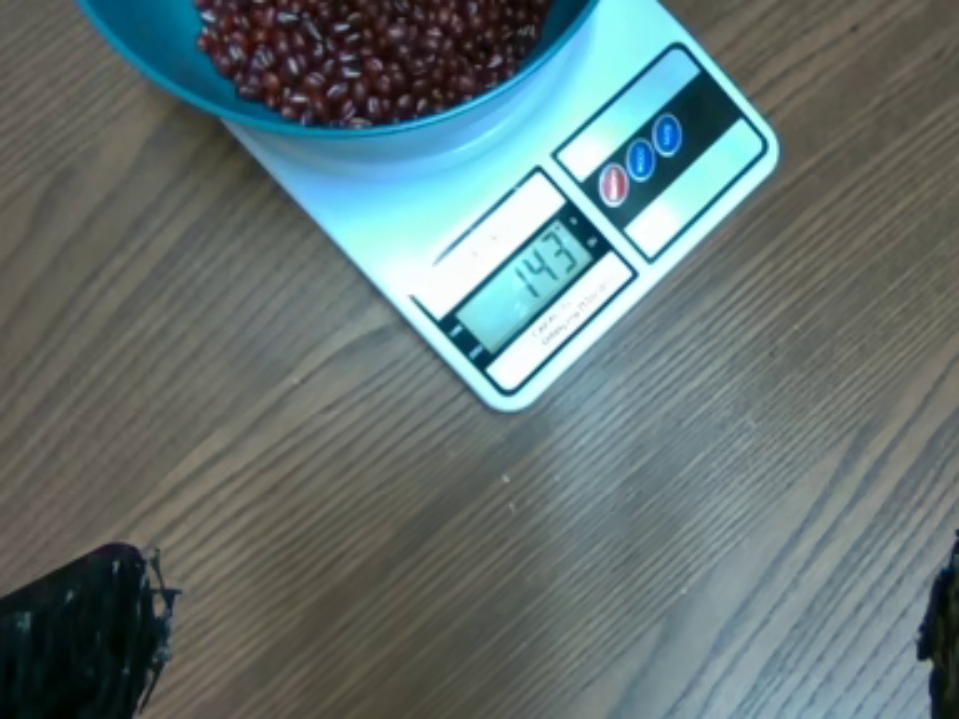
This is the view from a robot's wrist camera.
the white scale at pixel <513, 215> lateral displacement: left 0.6 inches
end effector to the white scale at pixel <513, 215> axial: 8.3 inches
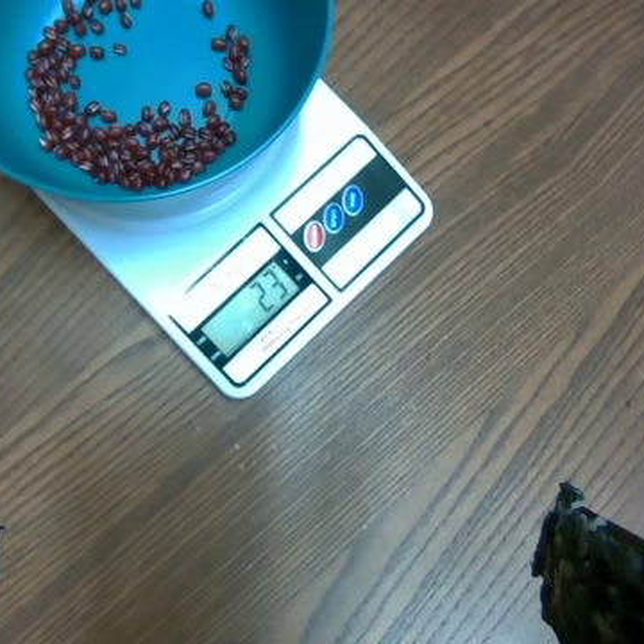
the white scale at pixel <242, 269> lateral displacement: left 0.6 inches
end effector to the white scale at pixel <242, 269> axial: 8.3 inches
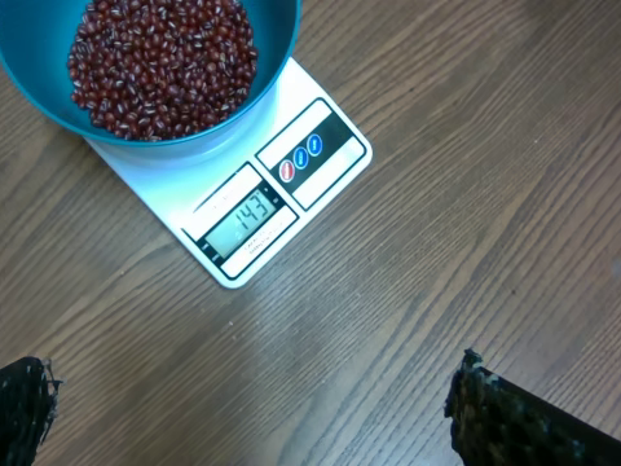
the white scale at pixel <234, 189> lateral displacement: left 0.6 inches
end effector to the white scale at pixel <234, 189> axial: 8.3 inches
